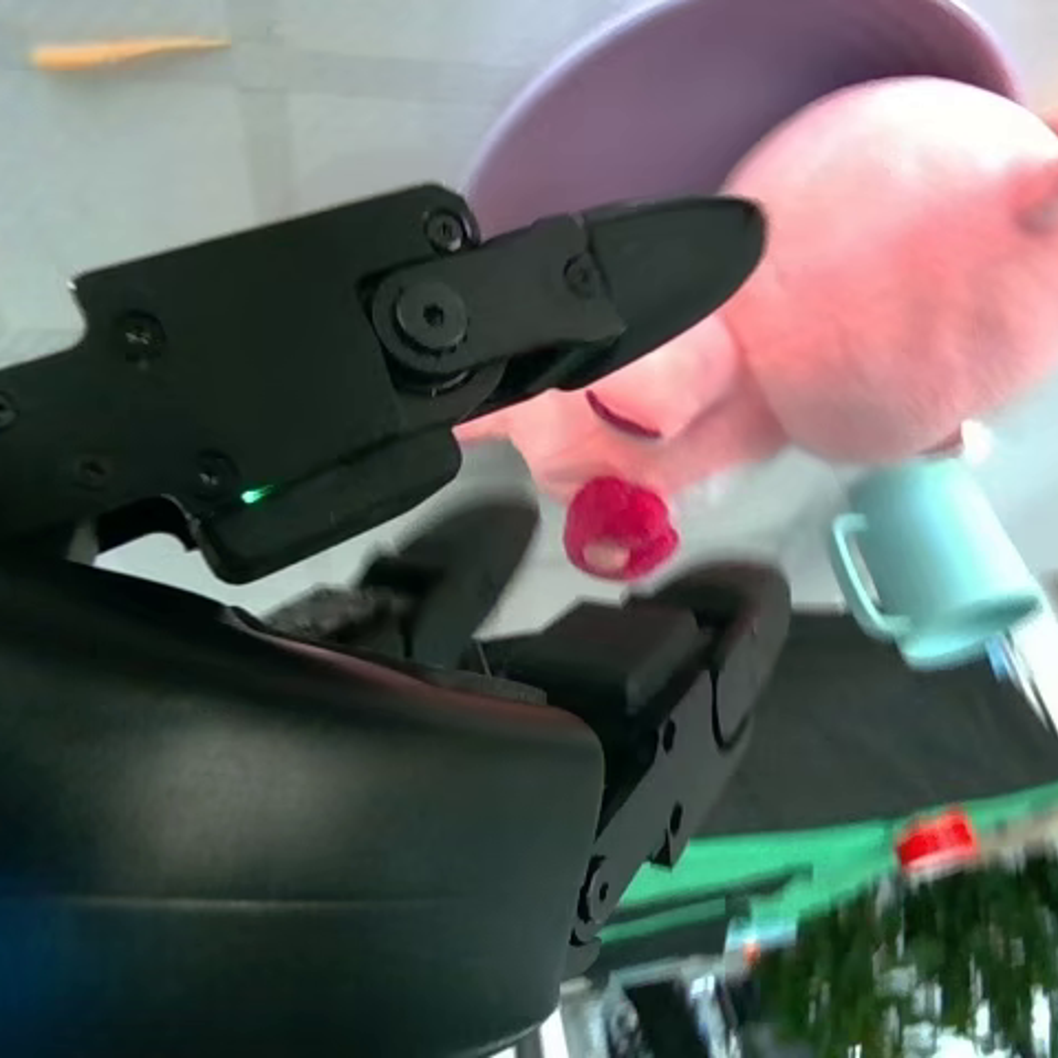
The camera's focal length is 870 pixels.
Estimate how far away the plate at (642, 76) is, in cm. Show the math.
Actual size ≈ 13.7 cm
Edges: (493, 131), (990, 40)
Size in pixels = √((990 − 493)² + (131 − 40)²) = 505 px
Depth = focal length × actual size ÷ size in pixels = 870 × 13.7 ÷ 505 = 23.6 cm
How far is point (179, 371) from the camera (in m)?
0.068
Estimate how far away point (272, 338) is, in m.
0.072
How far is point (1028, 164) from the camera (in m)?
0.207
